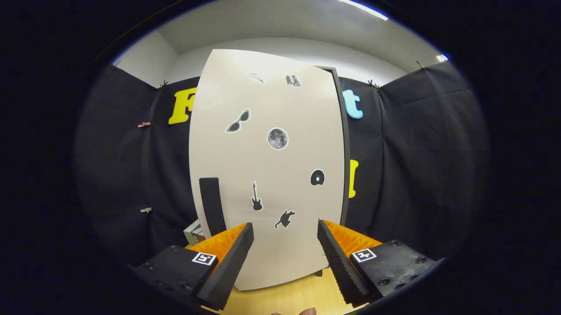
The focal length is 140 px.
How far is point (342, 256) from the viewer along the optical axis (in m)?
0.066

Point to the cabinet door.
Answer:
(267, 175)

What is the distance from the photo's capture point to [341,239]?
0.090 m

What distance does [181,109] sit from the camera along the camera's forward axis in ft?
1.790

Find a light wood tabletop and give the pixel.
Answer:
(289, 297)

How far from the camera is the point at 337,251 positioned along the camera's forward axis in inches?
2.90
